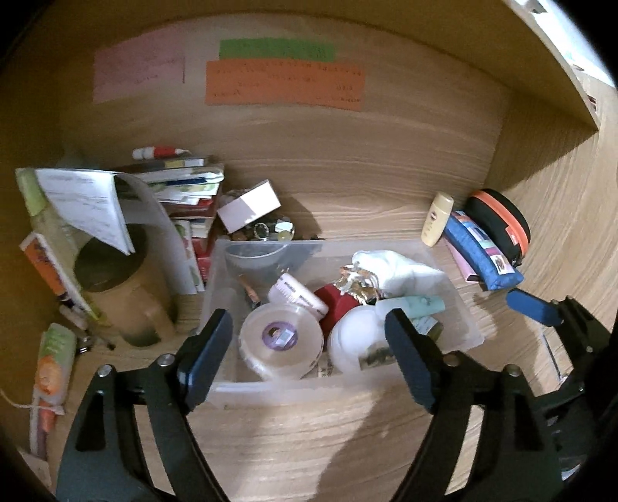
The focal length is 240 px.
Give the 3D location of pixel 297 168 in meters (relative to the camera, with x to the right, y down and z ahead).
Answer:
(-0.016, -0.115, 0.325)

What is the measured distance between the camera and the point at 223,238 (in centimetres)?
27.5

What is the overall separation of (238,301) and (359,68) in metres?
0.34

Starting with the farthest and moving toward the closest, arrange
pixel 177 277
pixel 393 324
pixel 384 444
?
1. pixel 177 277
2. pixel 384 444
3. pixel 393 324

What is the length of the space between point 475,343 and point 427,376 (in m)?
0.17

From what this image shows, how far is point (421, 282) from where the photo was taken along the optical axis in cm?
20.4

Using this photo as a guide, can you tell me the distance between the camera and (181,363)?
68 millimetres

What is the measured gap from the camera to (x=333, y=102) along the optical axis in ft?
0.89

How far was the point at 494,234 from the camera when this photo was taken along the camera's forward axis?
31.7cm

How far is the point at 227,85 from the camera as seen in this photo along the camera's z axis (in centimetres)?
23.0

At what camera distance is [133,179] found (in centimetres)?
13.4

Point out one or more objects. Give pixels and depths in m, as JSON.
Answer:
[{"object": "mint tube", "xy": [415, 305], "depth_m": 0.196}, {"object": "tape roll", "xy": [281, 340], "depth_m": 0.177}, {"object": "bin", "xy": [467, 328], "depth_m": 0.194}, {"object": "white cloth pouch", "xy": [402, 270], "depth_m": 0.214}, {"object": "white round lid", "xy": [357, 340], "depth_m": 0.183}]

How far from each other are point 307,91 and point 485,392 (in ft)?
1.08

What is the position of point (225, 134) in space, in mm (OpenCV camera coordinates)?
(-109, -151, 271)

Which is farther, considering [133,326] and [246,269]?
[246,269]

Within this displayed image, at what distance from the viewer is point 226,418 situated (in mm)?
170

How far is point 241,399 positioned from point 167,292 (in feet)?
0.47

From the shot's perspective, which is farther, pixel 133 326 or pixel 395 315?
pixel 133 326
